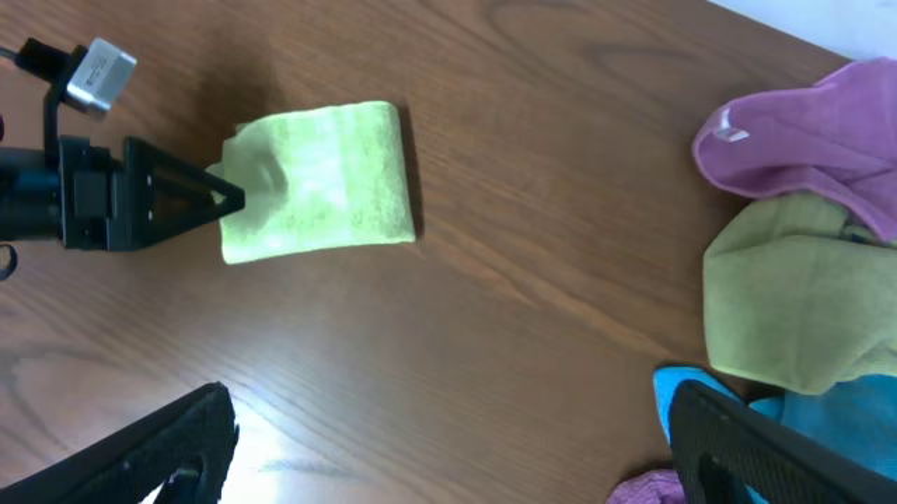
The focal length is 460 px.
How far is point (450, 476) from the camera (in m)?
0.35
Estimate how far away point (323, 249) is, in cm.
38.5
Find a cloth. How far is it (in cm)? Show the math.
Position in the image: (313, 161)
Endpoints: (299, 112), (318, 248)
Span in the image = √((318 - 299)² + (248 - 112)²) = 137 px
Physical span ≈ 11.3 cm
Distance = focal length × physical span / span in the image = 460 × 11.3 / 137 = 37.9 cm
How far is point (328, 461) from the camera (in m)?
0.35
